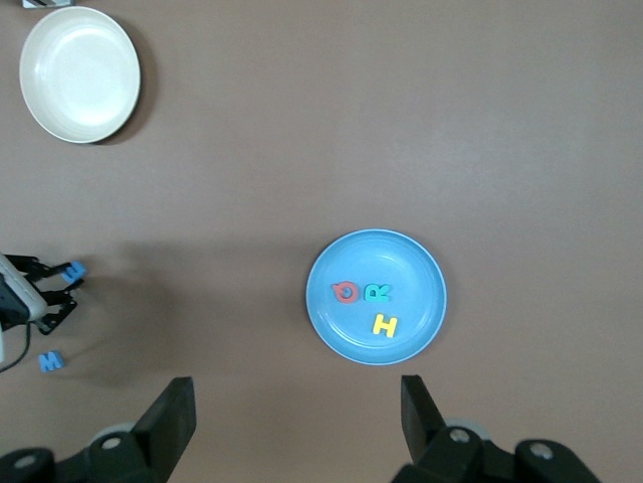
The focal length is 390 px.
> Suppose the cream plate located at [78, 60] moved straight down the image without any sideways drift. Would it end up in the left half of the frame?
yes
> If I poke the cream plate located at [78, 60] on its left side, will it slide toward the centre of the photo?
yes
